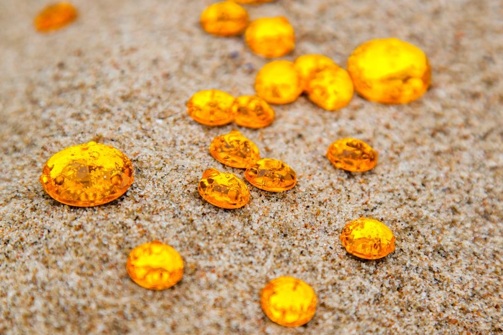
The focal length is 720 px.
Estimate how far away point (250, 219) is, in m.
0.160
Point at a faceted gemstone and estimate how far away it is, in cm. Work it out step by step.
Location: (87, 174)
Edge pixels: (40, 179), (131, 170)
Size in the image = √((131 - 40)² + (179 - 170)²) = 91 px
Real size ≈ 2.0 cm
Depth = focal length × real size / size in the image = 720 × 2.0 / 91 = 15.8 cm
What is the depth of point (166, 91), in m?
0.192
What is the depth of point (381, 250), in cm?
15.5
